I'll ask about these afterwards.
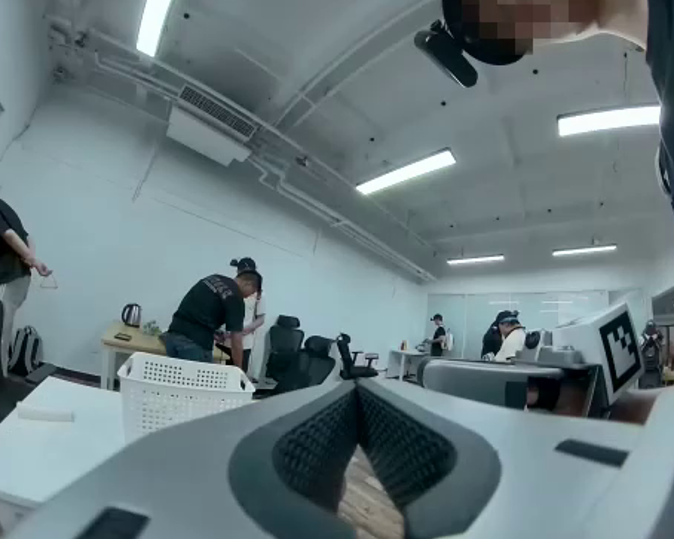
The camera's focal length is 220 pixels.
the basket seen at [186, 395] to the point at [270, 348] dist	285 centimetres
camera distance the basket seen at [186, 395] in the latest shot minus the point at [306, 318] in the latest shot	-317 centimetres
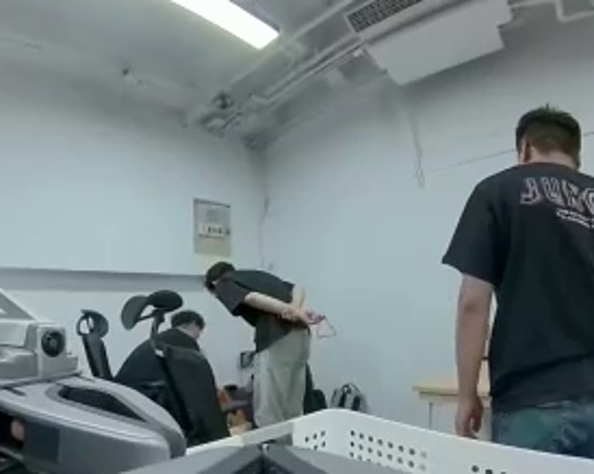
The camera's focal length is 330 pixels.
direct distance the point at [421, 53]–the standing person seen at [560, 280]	215 centimetres
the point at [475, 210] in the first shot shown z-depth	410 centimetres
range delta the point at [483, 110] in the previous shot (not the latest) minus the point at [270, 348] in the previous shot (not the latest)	-110 centimetres
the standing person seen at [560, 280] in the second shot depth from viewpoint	68 centimetres
